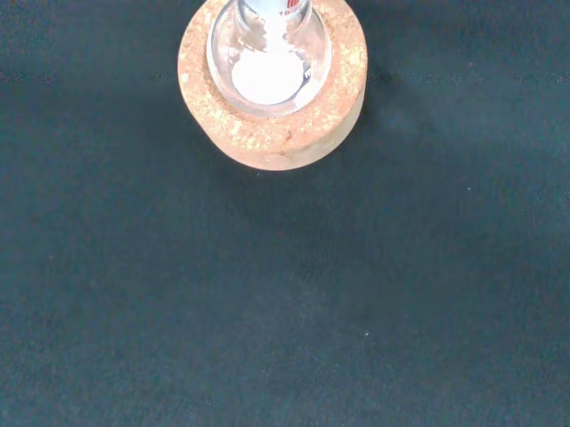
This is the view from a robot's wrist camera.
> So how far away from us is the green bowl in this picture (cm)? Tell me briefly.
I can't find the green bowl in this picture.
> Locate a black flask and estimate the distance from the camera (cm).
The camera can't see the black flask from here.
> Between the surface at 369,366 and the small round-bottom flask at pixel 267,56, what's the distance (cm)? Tell me briefly.
I get 13.0 cm.
